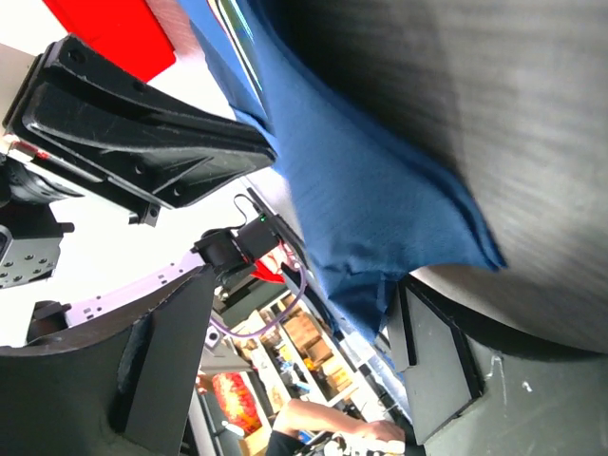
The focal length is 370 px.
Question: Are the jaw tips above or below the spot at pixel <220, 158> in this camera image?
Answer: Below.

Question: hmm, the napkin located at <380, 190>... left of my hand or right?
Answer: Right.

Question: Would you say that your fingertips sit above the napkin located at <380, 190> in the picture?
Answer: No.

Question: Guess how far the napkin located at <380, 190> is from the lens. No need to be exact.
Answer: 10 cm.

